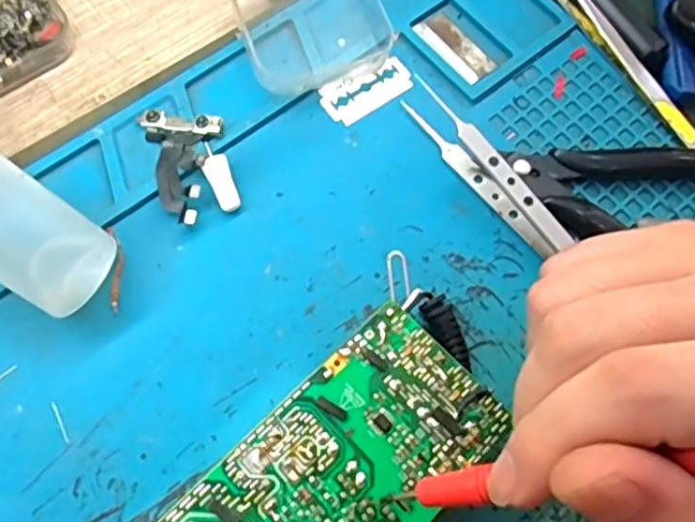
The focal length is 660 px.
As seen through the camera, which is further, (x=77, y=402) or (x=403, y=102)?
(x=403, y=102)

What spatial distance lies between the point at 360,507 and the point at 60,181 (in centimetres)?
16.6

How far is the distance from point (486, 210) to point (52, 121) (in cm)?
19.0

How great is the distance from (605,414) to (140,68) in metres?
0.235

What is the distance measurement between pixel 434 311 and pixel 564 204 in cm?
7.3

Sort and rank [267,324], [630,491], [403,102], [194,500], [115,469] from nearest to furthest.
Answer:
[630,491] → [194,500] → [115,469] → [267,324] → [403,102]

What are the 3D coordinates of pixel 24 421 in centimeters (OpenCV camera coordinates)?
(-11.5, 5.7, 23.2)

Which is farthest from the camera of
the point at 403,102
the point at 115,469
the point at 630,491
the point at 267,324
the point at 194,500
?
the point at 403,102

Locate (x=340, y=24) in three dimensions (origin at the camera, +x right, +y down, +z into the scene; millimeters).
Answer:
(-3, -109, 297)

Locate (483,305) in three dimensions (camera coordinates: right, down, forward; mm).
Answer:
(52, 17, 266)

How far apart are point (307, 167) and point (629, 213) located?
13.5cm

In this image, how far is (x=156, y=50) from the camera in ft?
0.959

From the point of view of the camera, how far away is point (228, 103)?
0.906ft

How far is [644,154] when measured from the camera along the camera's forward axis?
28.7 cm

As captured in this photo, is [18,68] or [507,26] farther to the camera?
[507,26]

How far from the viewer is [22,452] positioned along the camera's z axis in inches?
9.01

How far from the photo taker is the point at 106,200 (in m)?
0.258

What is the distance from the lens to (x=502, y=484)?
17.3 centimetres

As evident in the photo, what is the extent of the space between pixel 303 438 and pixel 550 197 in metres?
0.140

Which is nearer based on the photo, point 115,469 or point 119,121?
point 115,469

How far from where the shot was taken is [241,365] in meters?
0.248

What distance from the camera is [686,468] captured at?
158mm

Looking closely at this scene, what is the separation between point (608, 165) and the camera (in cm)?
28.7
